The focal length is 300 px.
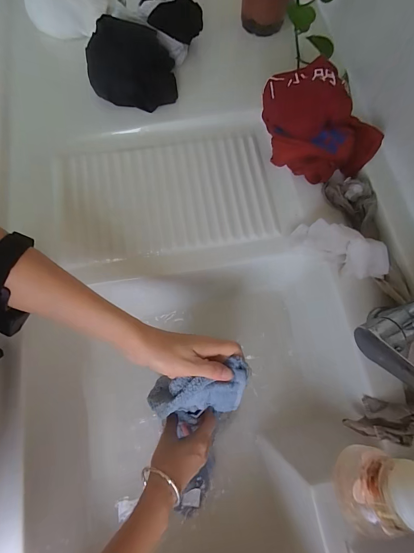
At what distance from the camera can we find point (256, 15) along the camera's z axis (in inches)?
22.47

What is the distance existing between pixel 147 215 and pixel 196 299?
206 millimetres

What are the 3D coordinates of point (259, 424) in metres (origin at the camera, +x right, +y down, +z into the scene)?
(0.088, 0.247, 0.499)

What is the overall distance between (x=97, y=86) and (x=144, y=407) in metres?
0.553

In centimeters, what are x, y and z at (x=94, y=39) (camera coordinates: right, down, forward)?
(-18.6, -39.2, 49.6)

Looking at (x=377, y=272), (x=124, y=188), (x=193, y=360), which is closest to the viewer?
(x=193, y=360)

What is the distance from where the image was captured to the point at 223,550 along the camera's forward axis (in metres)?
0.414

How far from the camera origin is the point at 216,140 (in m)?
0.515

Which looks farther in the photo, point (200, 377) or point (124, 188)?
point (124, 188)

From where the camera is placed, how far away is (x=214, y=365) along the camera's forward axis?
1.081 feet

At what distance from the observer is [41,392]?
1.625ft

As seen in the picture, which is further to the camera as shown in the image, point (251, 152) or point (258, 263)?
point (251, 152)

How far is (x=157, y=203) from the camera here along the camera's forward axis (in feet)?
1.919

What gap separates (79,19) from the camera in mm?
559

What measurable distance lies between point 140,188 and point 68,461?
47.2 cm

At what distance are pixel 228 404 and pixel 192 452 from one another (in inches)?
3.37

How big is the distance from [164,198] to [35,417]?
43.6 centimetres

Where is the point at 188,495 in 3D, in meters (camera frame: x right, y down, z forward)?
(-0.028, 0.339, 0.463)

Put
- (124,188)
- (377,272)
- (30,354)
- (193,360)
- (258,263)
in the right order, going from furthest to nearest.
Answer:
1. (124,188)
2. (30,354)
3. (258,263)
4. (377,272)
5. (193,360)

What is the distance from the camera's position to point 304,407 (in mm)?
489

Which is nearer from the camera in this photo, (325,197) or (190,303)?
(325,197)

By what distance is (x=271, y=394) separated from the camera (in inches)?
20.09

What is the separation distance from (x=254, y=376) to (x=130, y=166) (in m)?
0.426
